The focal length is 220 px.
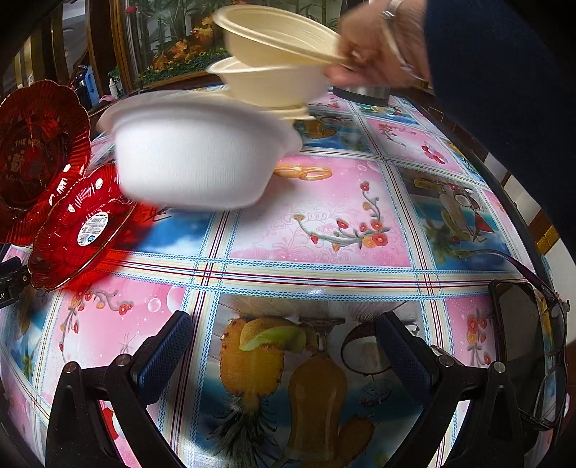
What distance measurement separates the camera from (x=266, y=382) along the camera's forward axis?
9.5 cm

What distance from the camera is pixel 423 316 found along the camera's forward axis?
0.112 m

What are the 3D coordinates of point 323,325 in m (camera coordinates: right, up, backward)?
(0.021, -0.041, -0.113)

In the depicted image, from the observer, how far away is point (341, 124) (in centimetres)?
27.0

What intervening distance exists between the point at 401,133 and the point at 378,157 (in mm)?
117

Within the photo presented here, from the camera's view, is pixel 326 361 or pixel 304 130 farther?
pixel 304 130

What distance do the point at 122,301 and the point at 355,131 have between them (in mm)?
313

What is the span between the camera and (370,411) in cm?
8.3

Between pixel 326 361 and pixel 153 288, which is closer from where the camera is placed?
pixel 326 361

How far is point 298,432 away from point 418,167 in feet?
0.889

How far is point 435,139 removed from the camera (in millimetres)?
275

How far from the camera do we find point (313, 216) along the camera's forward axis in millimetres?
160

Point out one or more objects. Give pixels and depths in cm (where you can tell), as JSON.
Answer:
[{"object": "flowered plastic tablecloth", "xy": [324, 215], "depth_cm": 16.0}, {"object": "blurred white bowl", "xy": [198, 154]}]

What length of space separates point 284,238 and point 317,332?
66 millimetres

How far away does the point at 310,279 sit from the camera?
12.9cm

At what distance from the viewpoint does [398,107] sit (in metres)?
0.367

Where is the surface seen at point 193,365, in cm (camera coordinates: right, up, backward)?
(-4.8, -6.2, -9.8)
